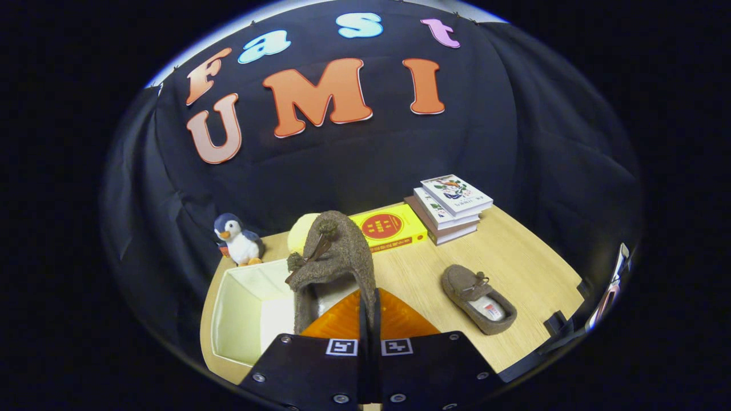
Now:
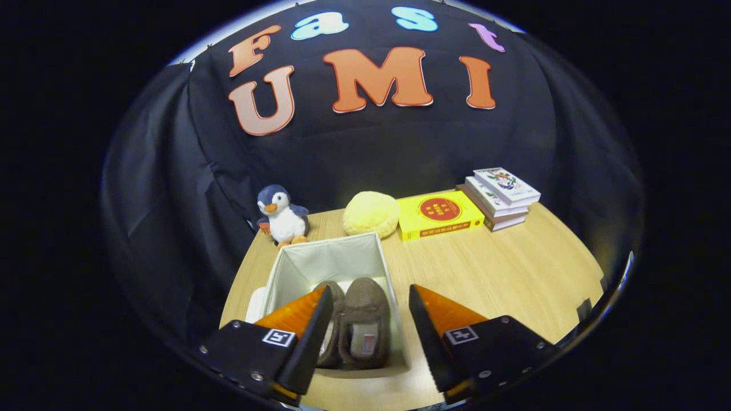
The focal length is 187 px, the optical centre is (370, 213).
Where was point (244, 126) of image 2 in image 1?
[201, 155]
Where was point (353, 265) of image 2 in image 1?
[287, 285]
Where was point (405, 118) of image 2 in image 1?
[347, 135]
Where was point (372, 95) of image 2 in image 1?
[310, 116]
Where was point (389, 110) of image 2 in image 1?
[329, 129]
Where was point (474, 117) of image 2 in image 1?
[421, 124]
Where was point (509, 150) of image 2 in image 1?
[464, 154]
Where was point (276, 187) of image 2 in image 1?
[228, 215]
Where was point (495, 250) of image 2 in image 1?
[438, 266]
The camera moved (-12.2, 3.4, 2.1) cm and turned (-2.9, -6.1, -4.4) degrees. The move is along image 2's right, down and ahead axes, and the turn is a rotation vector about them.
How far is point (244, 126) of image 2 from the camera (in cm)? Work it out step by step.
Match in image 1: (201, 155)
Lens distortion: too large to triangulate
Depth ~ 54.2 cm
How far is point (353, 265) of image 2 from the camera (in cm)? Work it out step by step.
Match in image 1: (287, 285)
Lens distortion: too large to triangulate
Depth ~ 37.2 cm
